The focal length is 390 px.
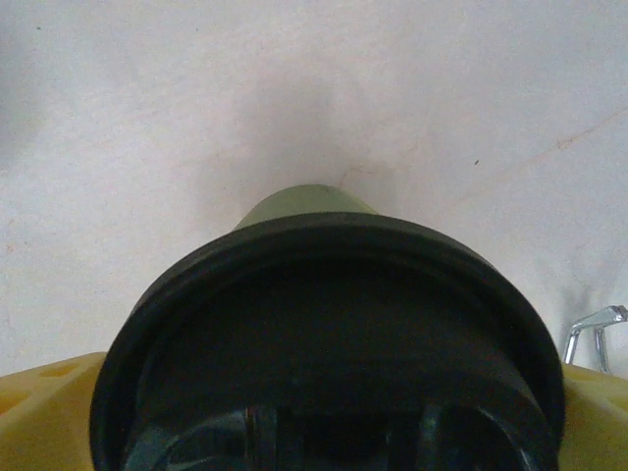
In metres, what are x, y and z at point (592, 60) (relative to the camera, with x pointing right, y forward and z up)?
(0.115, 0.156, 0.072)

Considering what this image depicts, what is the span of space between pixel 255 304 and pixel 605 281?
7.83 inches

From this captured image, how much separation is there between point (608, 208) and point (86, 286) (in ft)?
0.800

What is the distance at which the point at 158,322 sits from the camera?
6.7 cm

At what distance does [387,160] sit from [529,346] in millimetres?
108

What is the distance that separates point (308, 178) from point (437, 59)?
0.070 metres

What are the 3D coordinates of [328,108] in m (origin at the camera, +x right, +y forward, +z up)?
(0.007, 0.157, 0.052)

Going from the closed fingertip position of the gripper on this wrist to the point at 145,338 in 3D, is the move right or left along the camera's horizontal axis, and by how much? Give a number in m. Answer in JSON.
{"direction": "left", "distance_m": 0.031}

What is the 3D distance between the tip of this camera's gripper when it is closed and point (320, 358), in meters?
0.046

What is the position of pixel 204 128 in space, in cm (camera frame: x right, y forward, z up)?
(-4.4, 15.7, 4.4)

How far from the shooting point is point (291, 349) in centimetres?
5.3

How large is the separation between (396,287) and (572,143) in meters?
0.151

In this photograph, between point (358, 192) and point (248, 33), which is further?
point (358, 192)

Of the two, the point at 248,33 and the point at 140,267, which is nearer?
the point at 248,33

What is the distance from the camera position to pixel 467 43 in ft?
0.499

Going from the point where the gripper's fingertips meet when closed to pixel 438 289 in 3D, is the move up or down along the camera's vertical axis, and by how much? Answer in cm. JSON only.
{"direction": "up", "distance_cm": 2.4}

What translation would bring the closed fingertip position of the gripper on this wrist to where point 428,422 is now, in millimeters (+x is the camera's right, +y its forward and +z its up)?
(16, -38, 6)

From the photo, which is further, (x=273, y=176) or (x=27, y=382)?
(x=273, y=176)

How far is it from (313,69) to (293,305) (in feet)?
0.394

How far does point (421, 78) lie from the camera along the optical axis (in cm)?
15.5

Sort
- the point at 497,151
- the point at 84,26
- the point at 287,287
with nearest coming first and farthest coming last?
1. the point at 287,287
2. the point at 84,26
3. the point at 497,151

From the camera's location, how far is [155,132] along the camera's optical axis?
0.157m

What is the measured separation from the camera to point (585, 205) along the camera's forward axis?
176mm

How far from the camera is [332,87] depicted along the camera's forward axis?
0.155 meters

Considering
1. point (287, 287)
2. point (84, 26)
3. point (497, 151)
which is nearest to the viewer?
point (287, 287)

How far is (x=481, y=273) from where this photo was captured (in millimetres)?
65

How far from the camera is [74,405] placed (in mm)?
76
